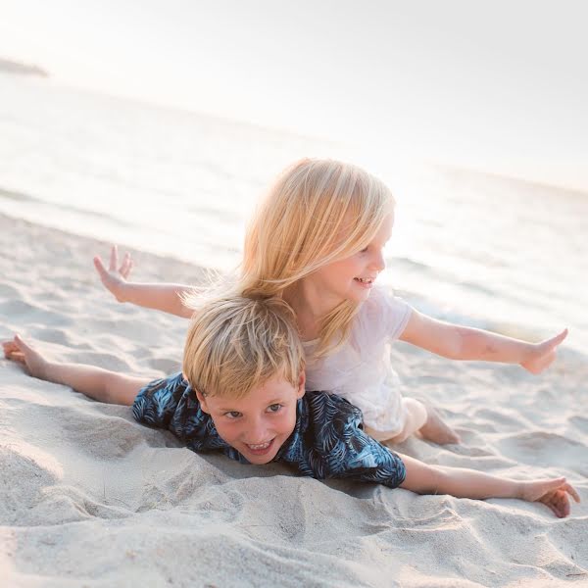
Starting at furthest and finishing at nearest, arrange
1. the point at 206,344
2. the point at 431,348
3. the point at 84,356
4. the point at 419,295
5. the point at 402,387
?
the point at 419,295 > the point at 402,387 > the point at 84,356 > the point at 431,348 > the point at 206,344

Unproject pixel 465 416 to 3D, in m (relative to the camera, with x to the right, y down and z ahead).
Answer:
(0.97, 0.69, 3.80)

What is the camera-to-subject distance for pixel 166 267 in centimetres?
635

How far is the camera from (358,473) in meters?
2.47

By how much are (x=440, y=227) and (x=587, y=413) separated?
858 cm

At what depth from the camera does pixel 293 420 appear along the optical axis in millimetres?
2371

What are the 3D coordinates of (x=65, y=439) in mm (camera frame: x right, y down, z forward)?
(-809, 514, 2389)

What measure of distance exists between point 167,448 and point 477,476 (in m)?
1.23

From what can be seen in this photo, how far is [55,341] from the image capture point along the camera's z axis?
362 cm

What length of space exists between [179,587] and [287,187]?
1.47m

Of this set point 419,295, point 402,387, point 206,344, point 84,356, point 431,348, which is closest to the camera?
point 206,344

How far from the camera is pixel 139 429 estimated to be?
257cm

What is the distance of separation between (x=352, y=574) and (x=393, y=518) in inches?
24.3

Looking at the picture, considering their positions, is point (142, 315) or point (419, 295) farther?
point (419, 295)

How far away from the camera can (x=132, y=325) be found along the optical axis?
4180mm

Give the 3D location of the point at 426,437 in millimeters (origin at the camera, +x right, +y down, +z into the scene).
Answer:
(657, 710, 3344)

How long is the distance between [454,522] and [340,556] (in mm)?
607

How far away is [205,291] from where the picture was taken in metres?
2.67

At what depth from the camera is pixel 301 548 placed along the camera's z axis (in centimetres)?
188

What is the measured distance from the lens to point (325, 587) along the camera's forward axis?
1.58 metres

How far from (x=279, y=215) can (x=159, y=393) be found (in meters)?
0.86

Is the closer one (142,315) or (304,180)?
(304,180)

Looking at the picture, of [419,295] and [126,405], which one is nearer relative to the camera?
[126,405]
